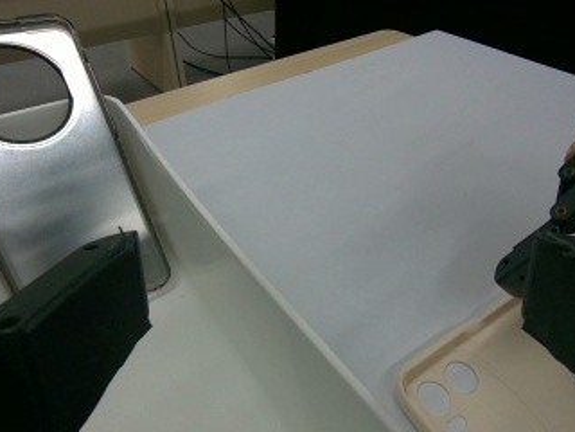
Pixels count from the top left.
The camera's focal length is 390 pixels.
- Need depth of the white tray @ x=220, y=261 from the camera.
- Approx. 6.7 inches
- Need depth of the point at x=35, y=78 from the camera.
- Approx. 78.9 inches
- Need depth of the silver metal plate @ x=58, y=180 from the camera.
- Approx. 8.8 inches
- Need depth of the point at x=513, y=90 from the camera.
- Approx. 18.4 inches
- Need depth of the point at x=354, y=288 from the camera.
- Approx. 10.1 inches
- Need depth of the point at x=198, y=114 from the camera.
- Approx. 16.4 inches
